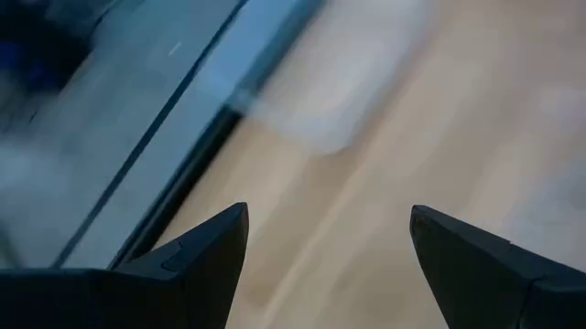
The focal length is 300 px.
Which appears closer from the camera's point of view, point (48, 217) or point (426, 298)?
point (426, 298)

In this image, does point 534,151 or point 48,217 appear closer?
point 534,151

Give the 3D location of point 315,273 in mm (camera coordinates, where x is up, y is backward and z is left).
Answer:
(-92, -257, -17)

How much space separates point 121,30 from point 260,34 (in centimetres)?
225.6

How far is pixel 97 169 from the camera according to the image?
1694mm

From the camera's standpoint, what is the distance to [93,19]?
2229 mm

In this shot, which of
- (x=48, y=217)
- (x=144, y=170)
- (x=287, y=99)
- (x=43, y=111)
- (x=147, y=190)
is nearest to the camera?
(x=287, y=99)

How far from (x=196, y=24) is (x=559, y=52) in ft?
6.318

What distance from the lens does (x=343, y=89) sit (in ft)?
1.003

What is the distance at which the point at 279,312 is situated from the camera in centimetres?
25.6

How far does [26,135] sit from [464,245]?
9.245 feet

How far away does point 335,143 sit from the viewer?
0.290 m

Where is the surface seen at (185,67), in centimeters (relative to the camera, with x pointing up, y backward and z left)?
(57.5, -168.6, 62.9)

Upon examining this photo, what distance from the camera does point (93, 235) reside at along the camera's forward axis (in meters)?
1.474

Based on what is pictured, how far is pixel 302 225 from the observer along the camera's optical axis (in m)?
0.275

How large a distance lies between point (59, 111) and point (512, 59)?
2571 millimetres

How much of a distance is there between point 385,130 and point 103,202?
1.679 metres

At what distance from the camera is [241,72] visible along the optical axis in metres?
0.336

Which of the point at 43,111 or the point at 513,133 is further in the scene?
the point at 43,111

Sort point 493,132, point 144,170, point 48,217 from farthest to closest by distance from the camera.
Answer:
point 48,217
point 144,170
point 493,132

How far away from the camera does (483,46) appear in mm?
269

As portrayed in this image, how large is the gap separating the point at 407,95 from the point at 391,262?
154 millimetres

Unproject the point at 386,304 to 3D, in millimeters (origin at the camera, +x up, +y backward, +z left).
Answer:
(-107, -229, -71)
